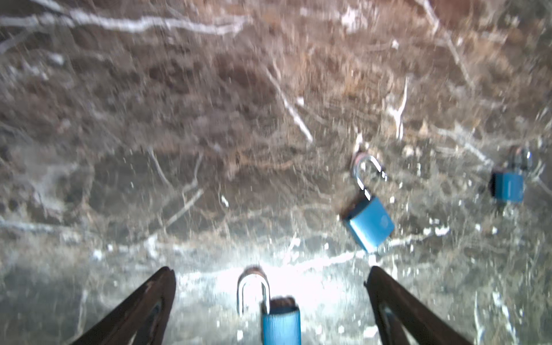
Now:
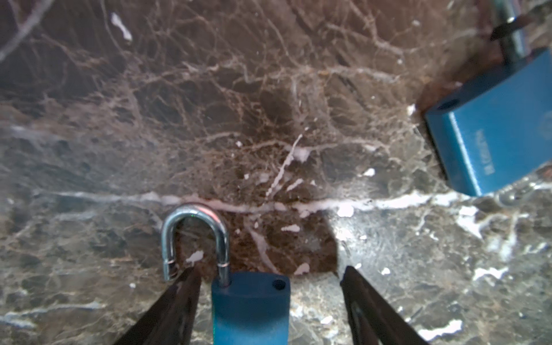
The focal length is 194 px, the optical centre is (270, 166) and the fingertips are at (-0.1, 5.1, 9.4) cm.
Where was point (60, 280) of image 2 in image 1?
[180, 325]
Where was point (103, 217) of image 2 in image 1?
[208, 284]
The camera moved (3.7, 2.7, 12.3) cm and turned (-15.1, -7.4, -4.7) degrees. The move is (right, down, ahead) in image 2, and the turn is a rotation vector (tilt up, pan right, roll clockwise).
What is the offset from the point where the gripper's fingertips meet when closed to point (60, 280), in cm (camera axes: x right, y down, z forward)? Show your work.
Match in image 1: (180, 325)
Lens distortion: small
With the camera's turn undone = (180, 325) rotated by (15.1, 7.4, 4.7) degrees = (211, 243)
Shift in x = 211 - 60 = 151 px
Pixels from centre = 211 - 270 = -59 px
Depth = (focal length * move right - pixels from centre * move ahead) / shift = (194 * 3.7 - (-59) * 12.3) / 151 = (717.8 - (-725.7)) / 151 = 1443.5 / 151 = 9.6 cm
Right of the camera ≈ -10.4 cm
Down from the camera ≈ 5.3 cm
Offset = (right, down, depth) - fingertips = (-10.4, 5.3, 9.6) - (-0.1, 5.1, 9.4) = (-10.3, 0.2, 0.2) cm
Would closing now pinch that exact spot? no
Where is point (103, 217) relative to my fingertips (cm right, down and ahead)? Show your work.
Match in image 1: (208, 284)
Lens distortion: small
With the camera's turn undone = (208, 284) rotated by (15.1, 7.4, 4.7) degrees = (234, 216)
Shift in x = 234 - 103 = 131 px
Pixels from centre = 234 - 270 = -36 px
Depth = (focal length * move right - pixels from centre * move ahead) / shift = (194 * 3.7 - (-36) * 12.3) / 131 = (717.8 - (-442.8)) / 131 = 1160.6 / 131 = 8.9 cm
Right of the camera = (x - centre x) * depth / focal length = (103 - 270) * 8.9 / 194 = -7.7 cm
Down from the camera = (y - centre y) * depth / focal length = (217 - 166) * 8.9 / 194 = 2.3 cm
Offset = (right, down, depth) - fingertips = (-7.7, 2.3, 8.9) - (-0.1, 5.1, 9.4) = (-7.6, -2.8, -0.5) cm
Would closing now pinch that exact spot? no
